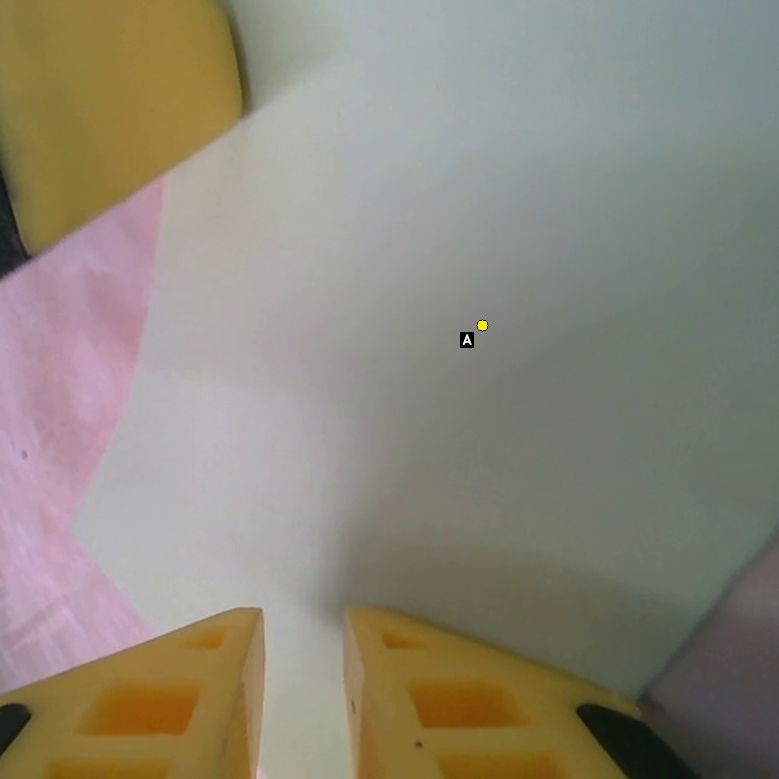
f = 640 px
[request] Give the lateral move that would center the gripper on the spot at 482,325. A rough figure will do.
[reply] 2 cm to the right or so.
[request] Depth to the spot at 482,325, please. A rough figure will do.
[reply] I'd say 7 cm.
